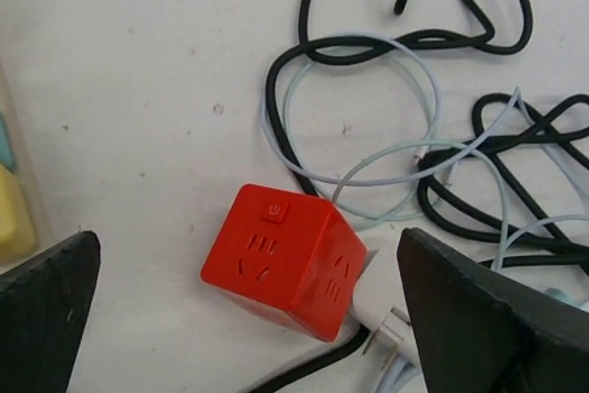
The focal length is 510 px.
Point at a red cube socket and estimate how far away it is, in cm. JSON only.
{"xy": [286, 253], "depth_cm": 24.6}
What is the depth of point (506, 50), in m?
0.387
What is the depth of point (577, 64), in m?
0.419
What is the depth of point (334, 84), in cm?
36.4
